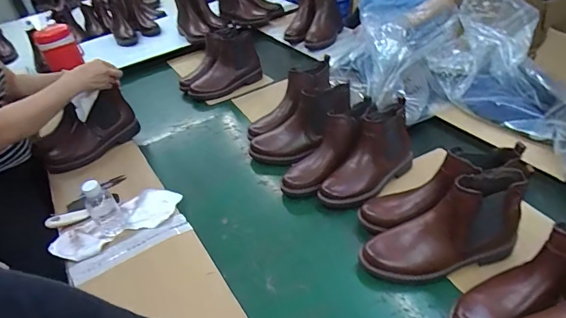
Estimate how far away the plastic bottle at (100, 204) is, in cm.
84.2
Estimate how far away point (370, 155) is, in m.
0.812
